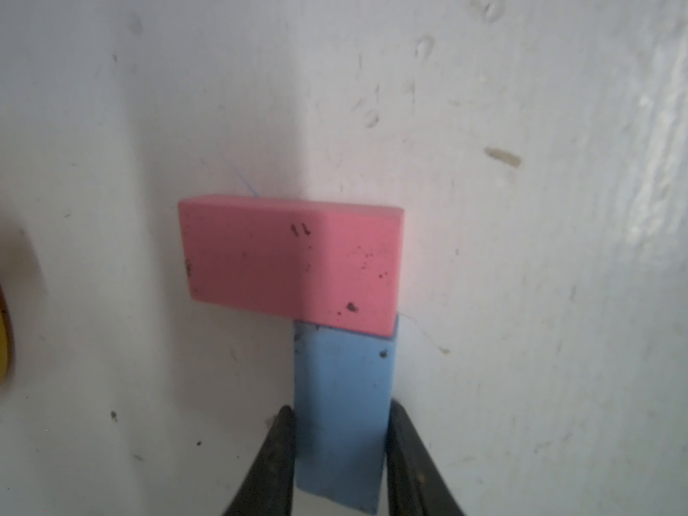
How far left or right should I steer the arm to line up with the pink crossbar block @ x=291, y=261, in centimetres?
Left: 1.2 cm.
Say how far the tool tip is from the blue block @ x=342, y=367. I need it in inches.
Approx. 1.1 in.
